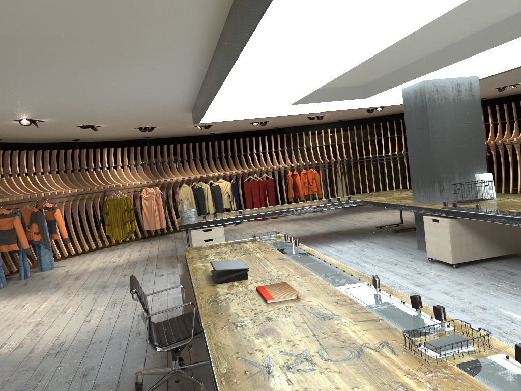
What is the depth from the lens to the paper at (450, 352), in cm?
184.7
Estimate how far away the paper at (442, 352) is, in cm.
184.7
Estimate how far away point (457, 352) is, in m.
1.845
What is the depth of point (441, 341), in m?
1.810
